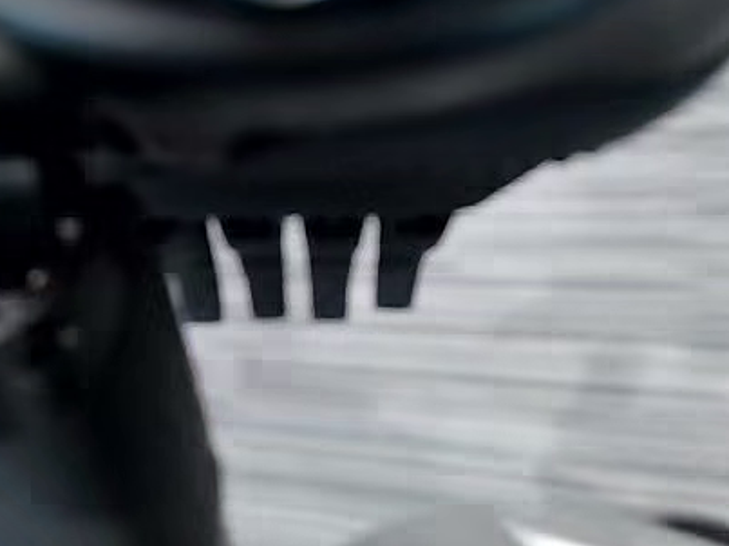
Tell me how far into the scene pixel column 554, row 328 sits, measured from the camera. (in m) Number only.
0.631
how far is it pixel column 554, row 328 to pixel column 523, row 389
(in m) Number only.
0.077
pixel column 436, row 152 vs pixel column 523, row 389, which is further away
pixel column 523, row 389
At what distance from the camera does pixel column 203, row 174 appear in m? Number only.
0.066
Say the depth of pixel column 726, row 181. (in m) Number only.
0.617
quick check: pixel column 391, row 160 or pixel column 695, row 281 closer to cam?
pixel column 391, row 160
